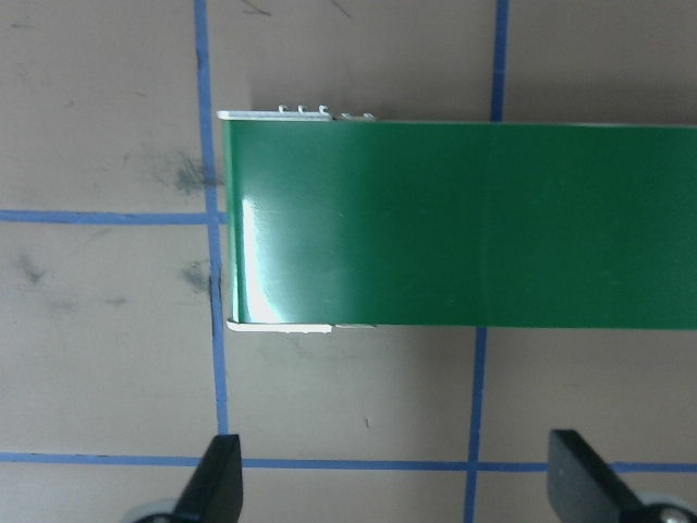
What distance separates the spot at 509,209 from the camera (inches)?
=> About 14.5 in.
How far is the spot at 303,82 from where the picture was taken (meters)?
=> Depth: 0.416 m.
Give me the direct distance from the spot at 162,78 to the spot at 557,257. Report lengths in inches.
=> They're about 13.6 in apart.
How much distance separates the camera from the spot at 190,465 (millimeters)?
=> About 493 mm from the camera.
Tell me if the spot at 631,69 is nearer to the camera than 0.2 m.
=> No
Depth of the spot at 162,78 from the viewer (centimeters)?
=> 41.6 cm from the camera.
